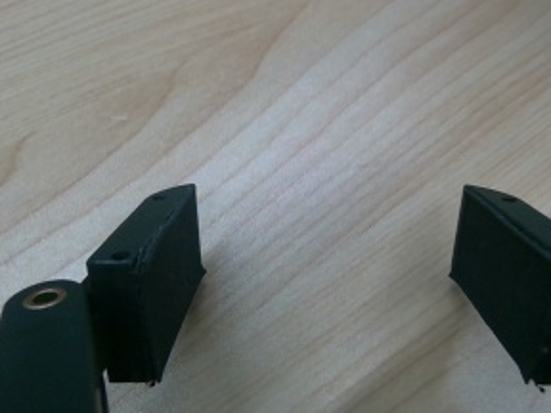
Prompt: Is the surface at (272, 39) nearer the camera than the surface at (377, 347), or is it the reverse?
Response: the surface at (377, 347)

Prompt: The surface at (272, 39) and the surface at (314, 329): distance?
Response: 10.3 cm

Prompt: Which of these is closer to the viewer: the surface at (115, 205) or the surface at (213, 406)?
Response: the surface at (213, 406)

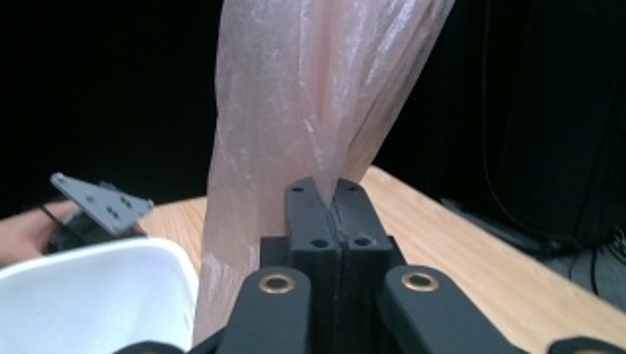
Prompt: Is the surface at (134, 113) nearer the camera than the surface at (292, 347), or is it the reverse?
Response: the surface at (292, 347)

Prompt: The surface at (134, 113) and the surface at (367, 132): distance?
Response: 118.4 cm

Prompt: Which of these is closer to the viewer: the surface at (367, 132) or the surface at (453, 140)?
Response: the surface at (367, 132)

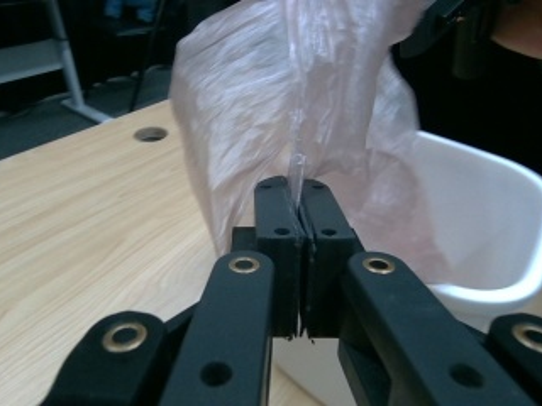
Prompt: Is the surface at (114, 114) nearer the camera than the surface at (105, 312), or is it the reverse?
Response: the surface at (105, 312)

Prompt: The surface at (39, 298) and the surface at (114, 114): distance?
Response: 195.5 cm

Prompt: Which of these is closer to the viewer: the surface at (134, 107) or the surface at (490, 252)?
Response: the surface at (490, 252)

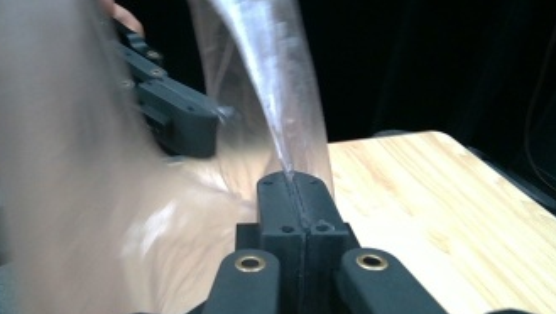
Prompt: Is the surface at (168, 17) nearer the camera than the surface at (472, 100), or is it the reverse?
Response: the surface at (168, 17)

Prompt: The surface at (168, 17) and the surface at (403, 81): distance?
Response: 87.3 cm

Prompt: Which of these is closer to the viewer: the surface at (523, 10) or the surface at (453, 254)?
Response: the surface at (453, 254)

